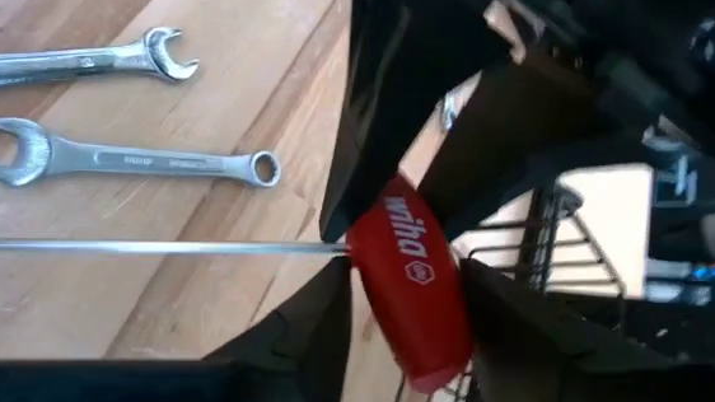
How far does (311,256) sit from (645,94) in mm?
184

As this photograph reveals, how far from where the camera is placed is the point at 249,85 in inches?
8.60

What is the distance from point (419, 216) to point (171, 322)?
13.2cm

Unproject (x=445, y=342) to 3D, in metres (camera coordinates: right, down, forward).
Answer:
(0.019, 0.030, 0.087)

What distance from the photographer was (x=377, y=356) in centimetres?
27.8

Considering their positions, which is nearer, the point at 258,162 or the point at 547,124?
the point at 547,124

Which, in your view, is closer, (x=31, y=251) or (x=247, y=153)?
(x=31, y=251)

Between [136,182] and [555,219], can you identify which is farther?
[555,219]

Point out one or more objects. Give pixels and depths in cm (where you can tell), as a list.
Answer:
- wooden table (108,319): 16.6 cm
- thin steel shaft (146,246)
- red handle (411,281): 9.7 cm

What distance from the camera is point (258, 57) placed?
22.3cm

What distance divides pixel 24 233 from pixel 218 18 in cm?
12.8

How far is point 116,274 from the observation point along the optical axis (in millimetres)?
169

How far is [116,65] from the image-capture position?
0.17m

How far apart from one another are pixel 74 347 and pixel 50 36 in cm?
11.8

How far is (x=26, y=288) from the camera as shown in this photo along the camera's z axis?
14.8 centimetres

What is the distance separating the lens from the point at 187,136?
19.3 centimetres

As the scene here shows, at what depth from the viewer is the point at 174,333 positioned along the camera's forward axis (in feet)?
0.60

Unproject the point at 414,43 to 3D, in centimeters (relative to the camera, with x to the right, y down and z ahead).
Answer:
(1.1, -3.0, 8.0)
